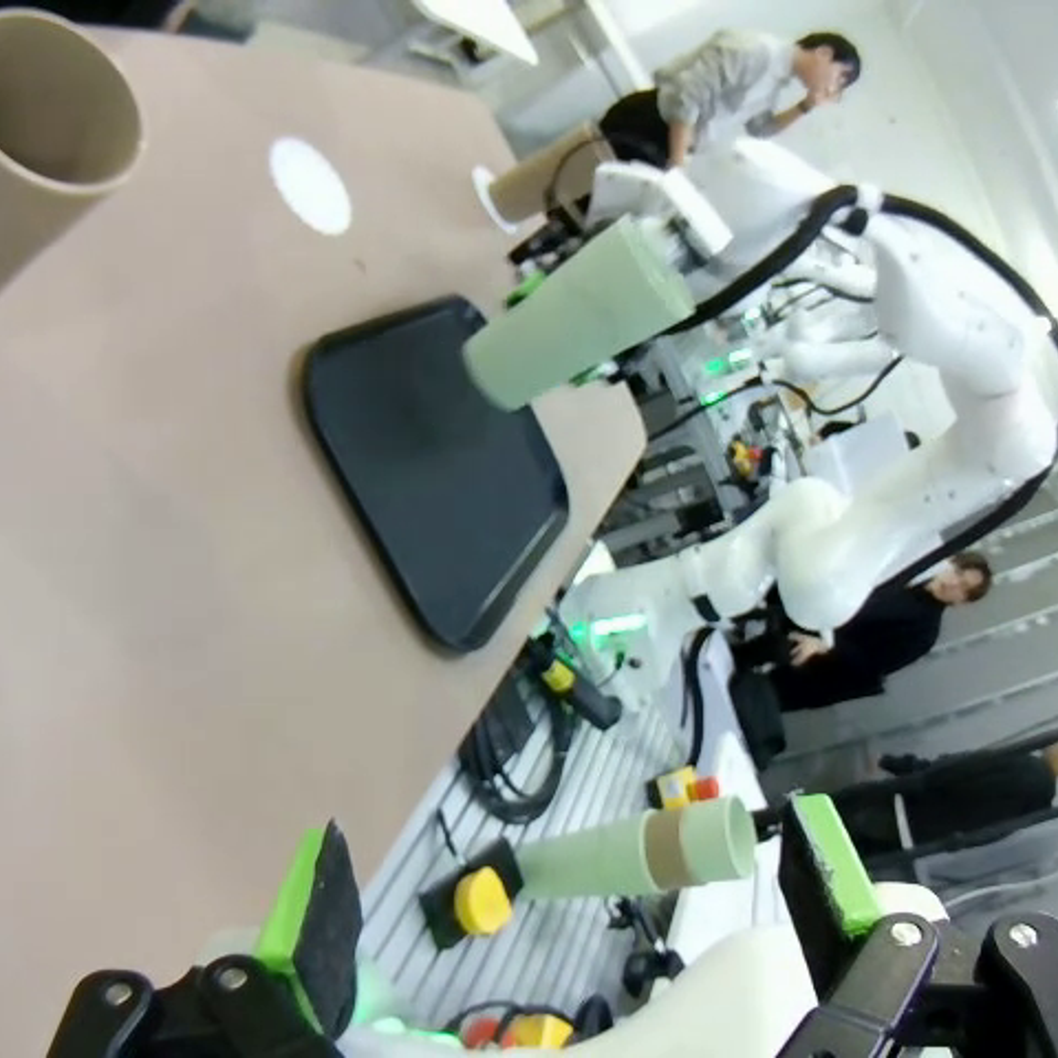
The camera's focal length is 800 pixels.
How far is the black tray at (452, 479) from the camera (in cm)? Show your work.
Physical size ≈ 26.2 cm
Opposite edges: (369, 321), (514, 594)
Size in pixels = √((514 - 369)² + (594 - 321)²) = 309 px
Distance from the camera = focal length × physical size / size in pixels = 800 × 26.2 / 309 = 67.8 cm
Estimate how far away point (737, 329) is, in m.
2.496
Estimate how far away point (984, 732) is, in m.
3.535
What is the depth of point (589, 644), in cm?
111.1
